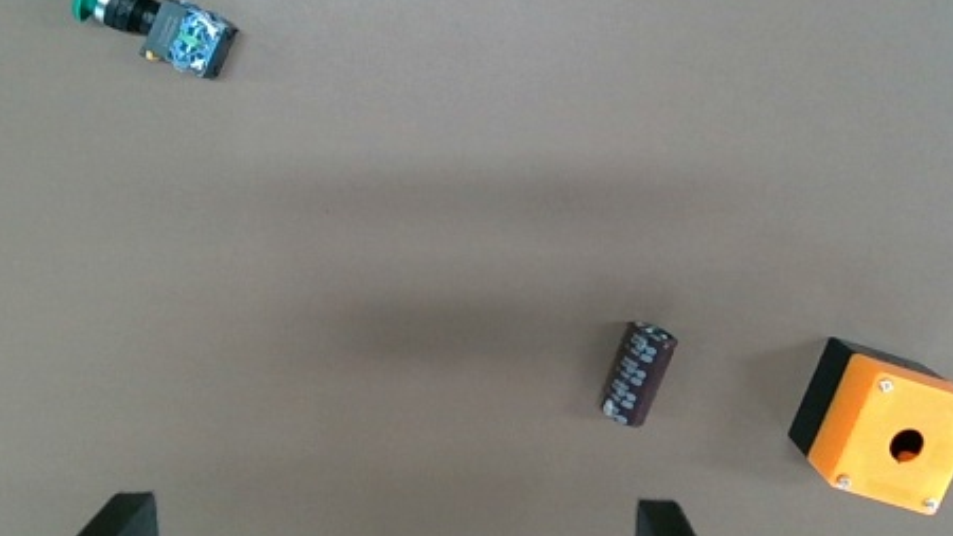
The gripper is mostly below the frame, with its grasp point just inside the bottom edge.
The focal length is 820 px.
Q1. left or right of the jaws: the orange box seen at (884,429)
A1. right

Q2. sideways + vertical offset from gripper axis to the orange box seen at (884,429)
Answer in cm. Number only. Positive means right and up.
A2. (26.8, -10.1)

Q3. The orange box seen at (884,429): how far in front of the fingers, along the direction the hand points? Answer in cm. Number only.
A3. 31.1

